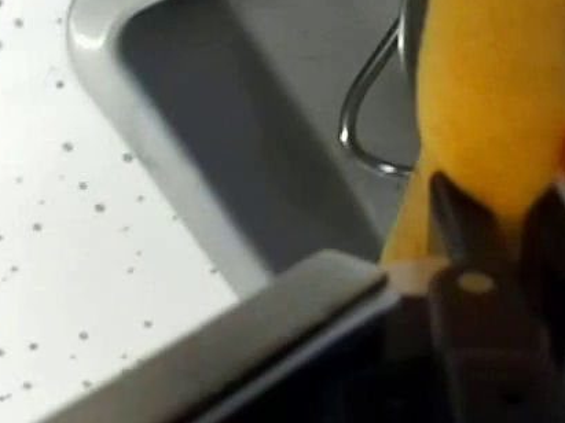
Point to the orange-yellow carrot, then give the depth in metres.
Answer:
(501, 47), 0.146 metres

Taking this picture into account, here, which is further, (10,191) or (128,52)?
(10,191)

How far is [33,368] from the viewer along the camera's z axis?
356 mm

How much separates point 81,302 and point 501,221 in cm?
21.0

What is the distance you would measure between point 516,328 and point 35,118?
8.07 inches

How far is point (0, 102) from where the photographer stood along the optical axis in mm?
291

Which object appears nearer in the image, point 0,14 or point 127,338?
point 0,14

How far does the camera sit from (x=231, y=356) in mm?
109

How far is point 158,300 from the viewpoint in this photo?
0.327 meters

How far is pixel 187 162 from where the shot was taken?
29.0cm

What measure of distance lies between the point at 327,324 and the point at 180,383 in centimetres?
1.9

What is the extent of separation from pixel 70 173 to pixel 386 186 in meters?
0.105

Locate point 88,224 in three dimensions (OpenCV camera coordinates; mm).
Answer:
(-59, 4, 314)

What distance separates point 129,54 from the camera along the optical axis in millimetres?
273

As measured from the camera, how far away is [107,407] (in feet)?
0.333

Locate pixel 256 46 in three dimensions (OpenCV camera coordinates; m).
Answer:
(-0.008, -0.053, 0.319)

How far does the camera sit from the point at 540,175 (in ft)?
0.489
